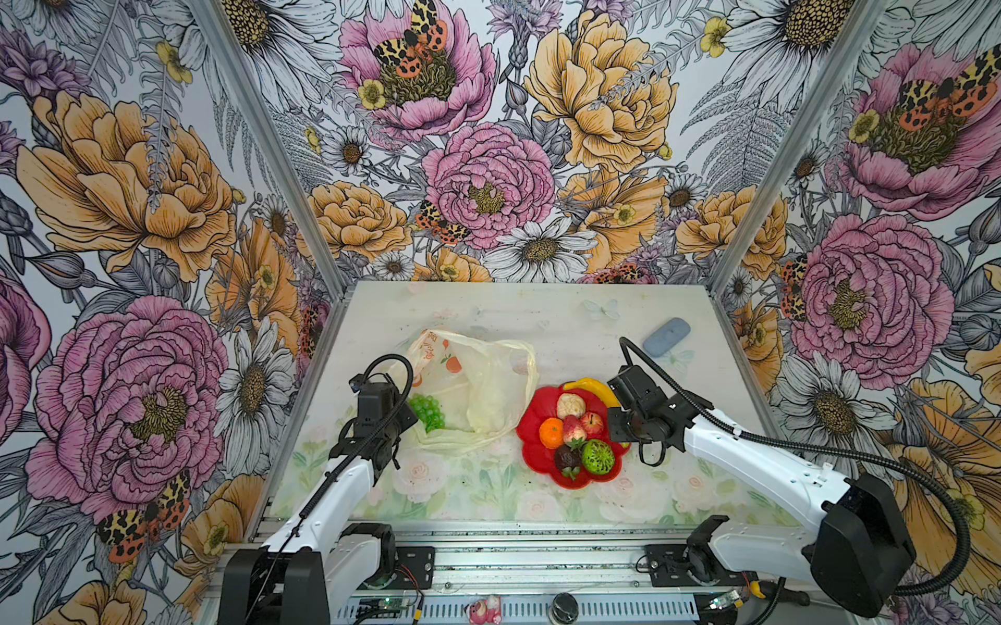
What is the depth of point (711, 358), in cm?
107.8
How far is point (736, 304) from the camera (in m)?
1.187
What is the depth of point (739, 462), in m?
0.511
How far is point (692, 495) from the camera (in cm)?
84.8
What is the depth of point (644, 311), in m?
1.201
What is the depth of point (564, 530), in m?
0.823
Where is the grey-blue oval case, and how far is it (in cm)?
(669, 335), 108.8 cm
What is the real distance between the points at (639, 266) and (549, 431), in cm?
62.5
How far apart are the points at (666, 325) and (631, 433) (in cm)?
48.9
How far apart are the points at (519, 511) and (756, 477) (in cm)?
48.2
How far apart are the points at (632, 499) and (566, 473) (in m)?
0.151
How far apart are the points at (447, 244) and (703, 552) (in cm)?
93.9
